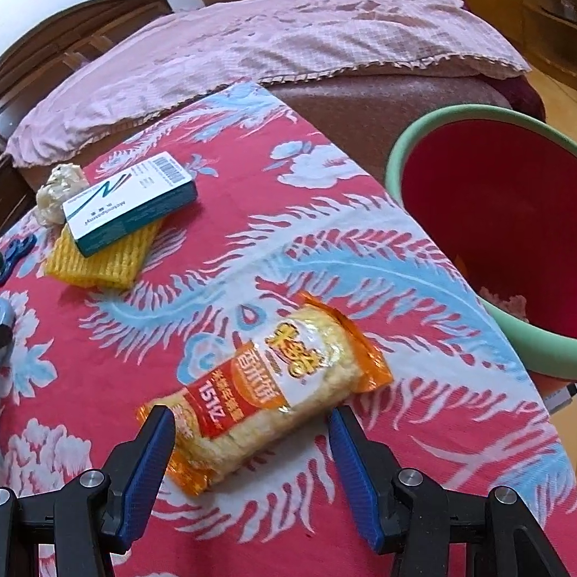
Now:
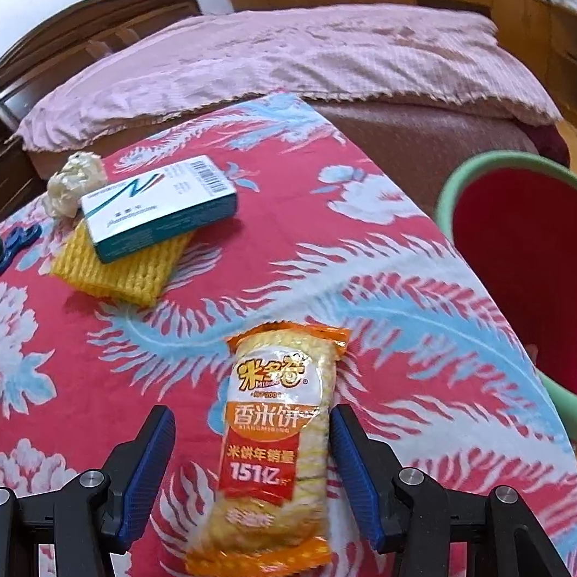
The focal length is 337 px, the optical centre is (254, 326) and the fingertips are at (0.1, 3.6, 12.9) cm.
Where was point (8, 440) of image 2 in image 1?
[19, 423]
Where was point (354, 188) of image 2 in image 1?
[302, 160]
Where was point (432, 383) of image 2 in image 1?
[371, 320]
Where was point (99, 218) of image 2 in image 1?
[77, 219]
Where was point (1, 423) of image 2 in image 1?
[13, 410]
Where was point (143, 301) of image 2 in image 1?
[122, 284]
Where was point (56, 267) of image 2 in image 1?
[48, 267]
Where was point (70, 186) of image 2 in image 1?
[55, 196]
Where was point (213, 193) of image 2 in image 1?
[173, 184]
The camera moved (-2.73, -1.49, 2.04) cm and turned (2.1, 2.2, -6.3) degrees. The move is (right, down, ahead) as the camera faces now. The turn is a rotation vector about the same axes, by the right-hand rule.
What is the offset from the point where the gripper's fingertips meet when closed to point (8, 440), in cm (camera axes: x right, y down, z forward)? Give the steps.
Match in image 1: (19, 423)
Lens distortion: too large to triangulate
Estimated depth: about 16.1 cm
Right of the camera: about -15.5 cm
Down from the camera: about 7.2 cm
Offset = (right, down, depth) - fingertips = (-15.5, 7.2, 16.1) - (0.1, 3.6, 12.9) = (-15.6, 3.6, 3.2) cm
Between the fingers? no
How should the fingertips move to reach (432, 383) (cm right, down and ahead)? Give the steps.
Match in image 1: (371, 320)
Lens distortion: too large to triangulate
Estimated depth: about 12.1 cm
Right of the camera: about 7.2 cm
Down from the camera: about 2.3 cm
Offset = (right, down, depth) - fingertips = (7.2, 2.3, 12.1) - (0.1, 3.6, 12.9) = (7.1, -1.3, -0.8) cm
Between the fingers? no
